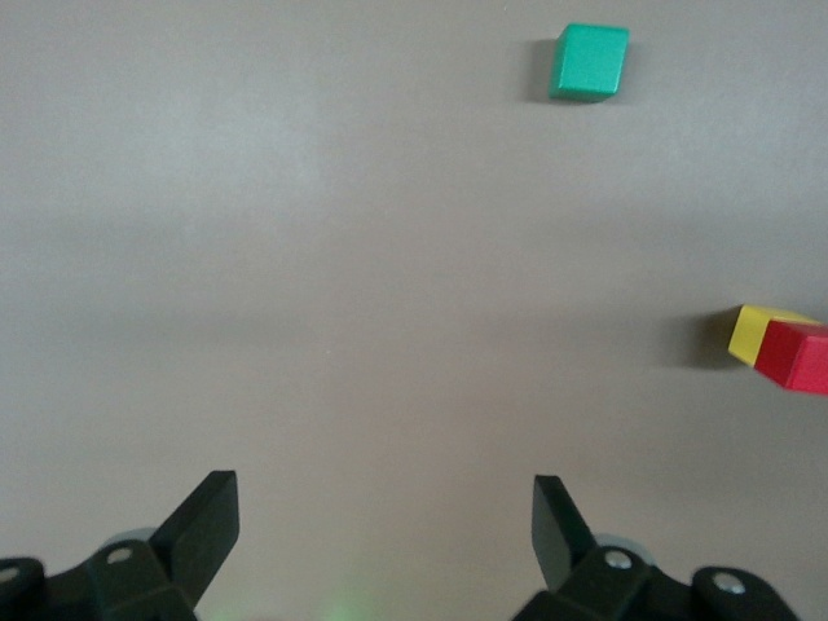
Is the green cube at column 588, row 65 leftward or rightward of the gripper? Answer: right
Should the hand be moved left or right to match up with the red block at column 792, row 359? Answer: right
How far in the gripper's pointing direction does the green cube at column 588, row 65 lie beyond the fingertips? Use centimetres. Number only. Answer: 26
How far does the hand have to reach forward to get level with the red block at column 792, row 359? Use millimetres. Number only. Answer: 250
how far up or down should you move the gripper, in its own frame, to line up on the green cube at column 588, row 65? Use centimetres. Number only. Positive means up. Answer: 24
